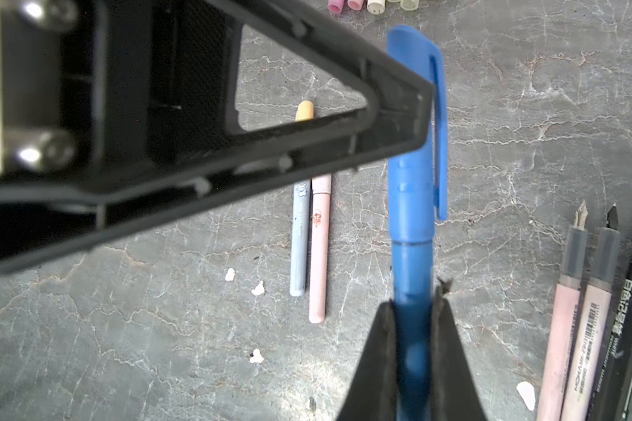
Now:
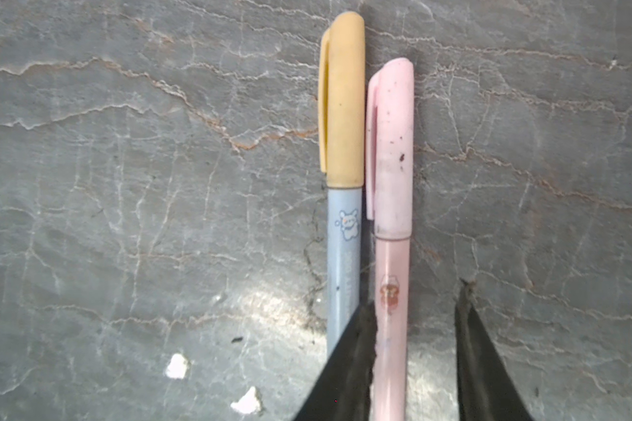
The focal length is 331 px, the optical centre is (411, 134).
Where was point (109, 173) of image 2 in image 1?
hidden
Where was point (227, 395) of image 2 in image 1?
[250, 286]
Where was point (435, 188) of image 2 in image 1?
[344, 172]
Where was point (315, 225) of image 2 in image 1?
[292, 198]
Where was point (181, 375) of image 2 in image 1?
[232, 278]
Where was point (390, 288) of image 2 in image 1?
[317, 215]
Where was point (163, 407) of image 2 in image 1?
[223, 295]
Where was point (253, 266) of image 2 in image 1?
[265, 221]
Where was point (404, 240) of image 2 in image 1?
[326, 193]
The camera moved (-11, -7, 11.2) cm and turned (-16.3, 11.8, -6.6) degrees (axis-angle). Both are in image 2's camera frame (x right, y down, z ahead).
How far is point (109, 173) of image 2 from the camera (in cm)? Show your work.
In image 1: hidden, so can't triangulate
Estimated depth ≈ 13.0 cm
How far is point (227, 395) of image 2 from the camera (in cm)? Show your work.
In image 1: (250, 286)
Lens distortion: small, but non-square pixels can throw off triangulation
Estimated depth ≈ 12.2 cm
